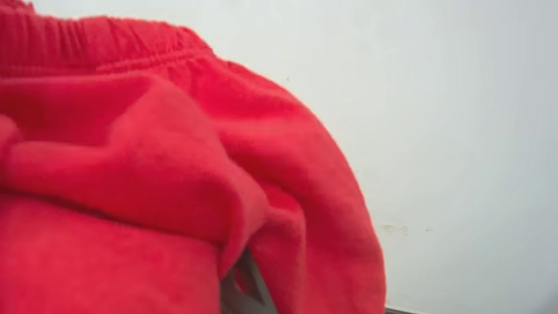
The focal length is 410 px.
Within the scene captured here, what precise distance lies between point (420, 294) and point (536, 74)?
0.336m

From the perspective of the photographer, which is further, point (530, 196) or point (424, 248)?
point (424, 248)

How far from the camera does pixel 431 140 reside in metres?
0.481

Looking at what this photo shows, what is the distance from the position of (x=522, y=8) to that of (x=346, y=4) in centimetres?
15.7

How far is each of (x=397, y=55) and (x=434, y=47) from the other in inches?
1.37

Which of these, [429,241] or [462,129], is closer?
[462,129]

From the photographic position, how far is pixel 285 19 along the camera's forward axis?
0.488 meters

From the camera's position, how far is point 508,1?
1.290 feet

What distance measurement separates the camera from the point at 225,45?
0.535 metres

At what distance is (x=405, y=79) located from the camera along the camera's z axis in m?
0.464

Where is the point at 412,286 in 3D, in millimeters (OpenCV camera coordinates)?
(198, 191, 598)

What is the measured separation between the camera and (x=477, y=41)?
418mm

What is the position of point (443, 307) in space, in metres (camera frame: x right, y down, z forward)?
(0.242, 0.221, 0.592)

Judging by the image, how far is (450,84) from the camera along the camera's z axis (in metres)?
0.446

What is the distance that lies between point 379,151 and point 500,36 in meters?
0.167

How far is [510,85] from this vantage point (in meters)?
0.423

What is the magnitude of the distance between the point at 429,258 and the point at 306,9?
0.354m

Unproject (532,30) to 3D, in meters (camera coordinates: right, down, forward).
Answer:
(0.219, -0.108, 0.394)

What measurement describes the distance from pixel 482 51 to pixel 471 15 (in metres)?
0.035

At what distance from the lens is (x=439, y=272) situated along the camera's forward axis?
0.564 m
